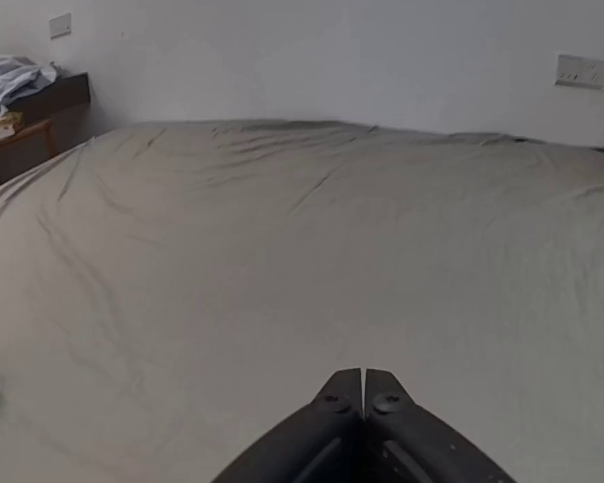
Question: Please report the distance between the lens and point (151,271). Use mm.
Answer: 579 millimetres.

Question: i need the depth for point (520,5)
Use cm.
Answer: 91.7 centimetres.

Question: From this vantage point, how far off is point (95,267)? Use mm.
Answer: 590 millimetres.

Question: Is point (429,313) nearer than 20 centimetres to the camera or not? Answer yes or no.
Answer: No.

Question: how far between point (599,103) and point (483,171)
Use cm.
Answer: 60.2 centimetres.

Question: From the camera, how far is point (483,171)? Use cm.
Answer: 86.9 centimetres.

